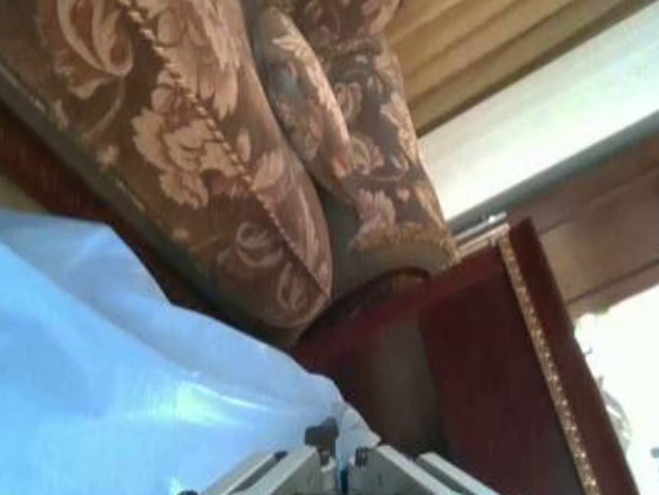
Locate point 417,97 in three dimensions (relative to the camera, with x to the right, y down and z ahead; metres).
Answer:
(0.549, -0.704, 3.175)

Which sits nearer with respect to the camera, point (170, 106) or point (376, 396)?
point (376, 396)

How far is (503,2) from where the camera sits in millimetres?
2849

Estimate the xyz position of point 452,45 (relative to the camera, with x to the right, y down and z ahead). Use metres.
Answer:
(0.723, -0.890, 2.993)

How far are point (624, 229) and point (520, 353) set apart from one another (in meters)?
2.33

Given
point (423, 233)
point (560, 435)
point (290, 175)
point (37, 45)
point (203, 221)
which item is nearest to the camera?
point (560, 435)

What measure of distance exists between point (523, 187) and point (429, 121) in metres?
0.97

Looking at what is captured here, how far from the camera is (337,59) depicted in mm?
1583

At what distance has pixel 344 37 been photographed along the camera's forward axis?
1557mm

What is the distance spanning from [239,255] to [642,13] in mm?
2484

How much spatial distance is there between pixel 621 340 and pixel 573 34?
1.39 meters

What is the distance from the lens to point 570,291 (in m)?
2.81

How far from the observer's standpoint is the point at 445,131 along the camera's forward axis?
2.77 m

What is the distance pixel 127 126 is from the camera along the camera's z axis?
719 mm

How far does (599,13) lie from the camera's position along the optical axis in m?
3.02

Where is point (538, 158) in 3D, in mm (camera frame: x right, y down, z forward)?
(1018, -324, 2479)

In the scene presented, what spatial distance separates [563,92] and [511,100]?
248mm

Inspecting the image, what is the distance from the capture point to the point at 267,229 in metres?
0.98

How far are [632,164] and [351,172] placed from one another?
166.5cm

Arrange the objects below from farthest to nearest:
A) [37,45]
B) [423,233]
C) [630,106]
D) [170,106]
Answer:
[630,106]
[423,233]
[170,106]
[37,45]

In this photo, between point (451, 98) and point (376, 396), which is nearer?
point (376, 396)

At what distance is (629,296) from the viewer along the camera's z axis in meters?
2.88

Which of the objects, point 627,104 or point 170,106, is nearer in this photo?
point 170,106
